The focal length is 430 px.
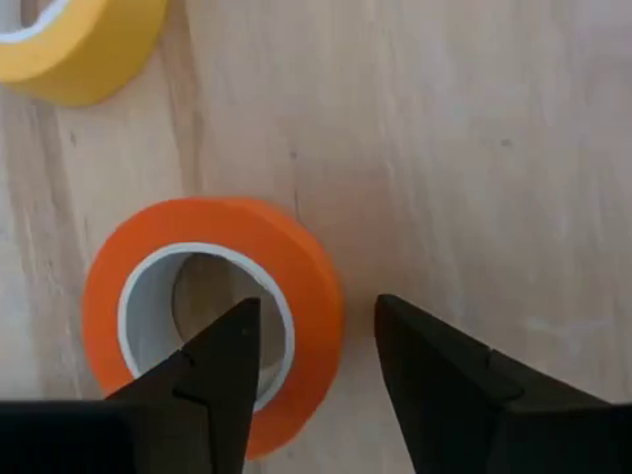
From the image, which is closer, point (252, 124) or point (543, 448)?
point (543, 448)

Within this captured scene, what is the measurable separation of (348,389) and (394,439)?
17mm

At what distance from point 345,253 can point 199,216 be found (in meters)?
0.040

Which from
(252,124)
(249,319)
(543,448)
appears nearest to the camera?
(543,448)

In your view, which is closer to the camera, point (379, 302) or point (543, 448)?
point (543, 448)

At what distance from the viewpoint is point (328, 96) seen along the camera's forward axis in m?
0.110

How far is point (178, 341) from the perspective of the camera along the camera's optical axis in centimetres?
11.8

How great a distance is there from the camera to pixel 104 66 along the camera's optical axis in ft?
0.340

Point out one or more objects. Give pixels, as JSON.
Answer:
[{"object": "orange tape roll", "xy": [211, 310]}]

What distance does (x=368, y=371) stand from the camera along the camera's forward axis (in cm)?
11.2

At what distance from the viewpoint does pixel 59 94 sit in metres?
0.106

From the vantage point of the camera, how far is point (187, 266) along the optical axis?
0.118 meters

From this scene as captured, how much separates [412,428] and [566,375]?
0.046m

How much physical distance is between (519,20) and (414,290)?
2.67 inches

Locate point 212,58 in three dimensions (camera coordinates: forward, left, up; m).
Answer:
(0.113, 0.028, 0.049)

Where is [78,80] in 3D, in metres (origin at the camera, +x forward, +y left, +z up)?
(0.103, 0.061, 0.040)

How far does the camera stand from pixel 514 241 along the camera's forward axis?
0.106 metres

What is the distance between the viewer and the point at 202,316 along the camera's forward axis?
0.387 ft
